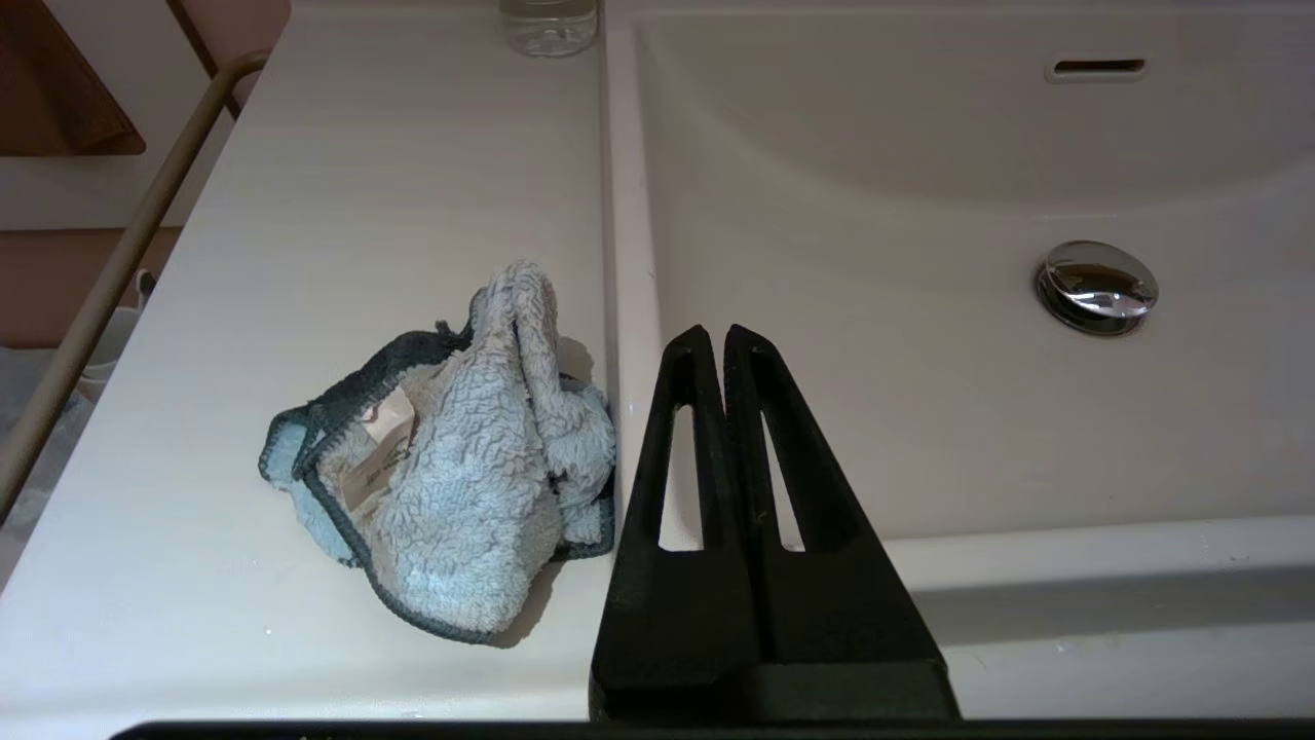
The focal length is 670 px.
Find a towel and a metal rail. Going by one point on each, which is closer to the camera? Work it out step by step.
Towel: pixel (440, 464), depth ≈ 20.2 cm
Metal rail: pixel (38, 417), depth ≈ 30.1 cm
Compare the depths: 20.2 < 30.1
Closer: towel
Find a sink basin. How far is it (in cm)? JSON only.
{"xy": [869, 147], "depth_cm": 44.3}
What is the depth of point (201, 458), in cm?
27.3
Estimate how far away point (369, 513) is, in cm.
21.9
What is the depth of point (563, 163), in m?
0.40
